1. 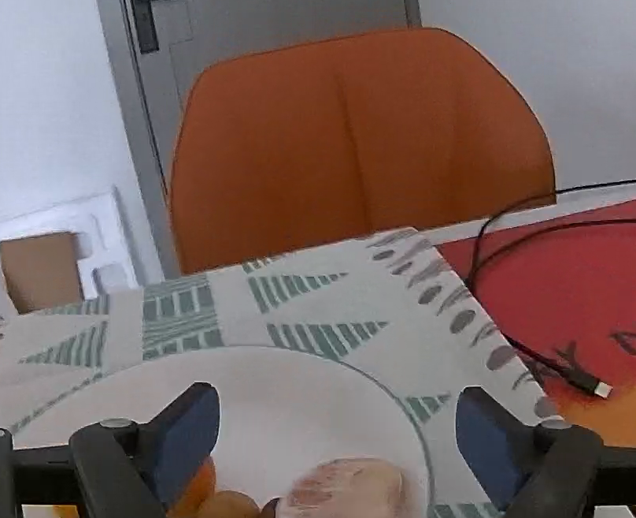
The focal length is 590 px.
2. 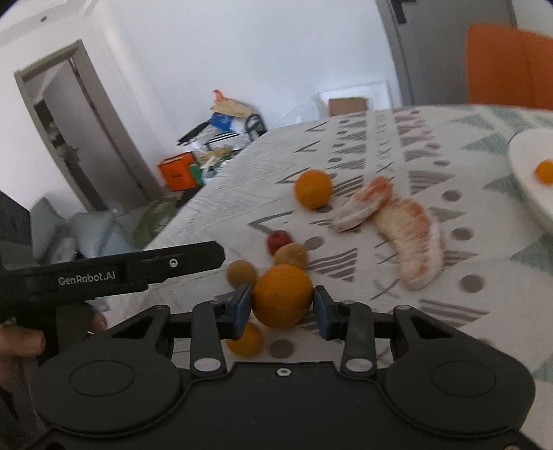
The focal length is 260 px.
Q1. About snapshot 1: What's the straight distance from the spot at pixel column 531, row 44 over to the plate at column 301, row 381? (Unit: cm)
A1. It's about 103.7 cm.

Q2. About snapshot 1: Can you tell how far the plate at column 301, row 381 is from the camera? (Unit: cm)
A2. Approximately 28.3 cm.

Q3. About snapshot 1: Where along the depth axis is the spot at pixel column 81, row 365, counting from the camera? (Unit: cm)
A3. The spot at pixel column 81, row 365 sits about 38.5 cm away.

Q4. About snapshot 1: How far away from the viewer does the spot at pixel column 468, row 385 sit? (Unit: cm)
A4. Its depth is about 29.6 cm.

